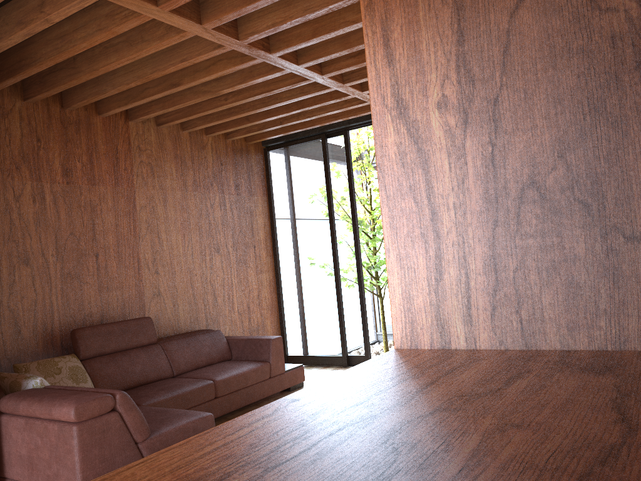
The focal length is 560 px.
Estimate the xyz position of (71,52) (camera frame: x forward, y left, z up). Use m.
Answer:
(2.99, 1.39, 1.03)

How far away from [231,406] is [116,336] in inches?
36.9

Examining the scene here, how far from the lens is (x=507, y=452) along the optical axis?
0.38m

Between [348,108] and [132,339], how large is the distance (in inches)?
98.2

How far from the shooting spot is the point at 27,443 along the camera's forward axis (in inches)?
98.4

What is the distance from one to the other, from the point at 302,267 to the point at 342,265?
0.44m

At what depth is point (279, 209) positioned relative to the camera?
5.74 m

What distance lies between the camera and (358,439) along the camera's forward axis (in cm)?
44

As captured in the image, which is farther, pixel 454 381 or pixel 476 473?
pixel 454 381

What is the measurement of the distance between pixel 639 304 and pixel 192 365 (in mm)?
3909

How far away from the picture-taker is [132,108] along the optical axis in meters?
4.38

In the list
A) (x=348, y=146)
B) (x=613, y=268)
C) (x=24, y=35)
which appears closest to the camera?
(x=613, y=268)

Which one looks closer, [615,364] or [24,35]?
[615,364]

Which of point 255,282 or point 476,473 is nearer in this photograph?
point 476,473

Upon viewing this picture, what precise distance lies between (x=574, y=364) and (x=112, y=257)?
4019mm

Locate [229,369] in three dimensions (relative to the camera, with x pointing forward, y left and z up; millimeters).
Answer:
(4082, 737, -927)

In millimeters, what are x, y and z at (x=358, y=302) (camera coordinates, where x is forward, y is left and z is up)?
(5322, -282, -561)

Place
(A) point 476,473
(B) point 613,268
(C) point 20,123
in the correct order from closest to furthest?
(A) point 476,473 < (B) point 613,268 < (C) point 20,123

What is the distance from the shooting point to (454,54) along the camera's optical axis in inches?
30.4

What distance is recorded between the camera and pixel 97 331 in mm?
3747

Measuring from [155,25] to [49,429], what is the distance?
2.08 meters

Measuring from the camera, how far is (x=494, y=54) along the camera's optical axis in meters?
0.74

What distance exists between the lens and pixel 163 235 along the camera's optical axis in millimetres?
4588
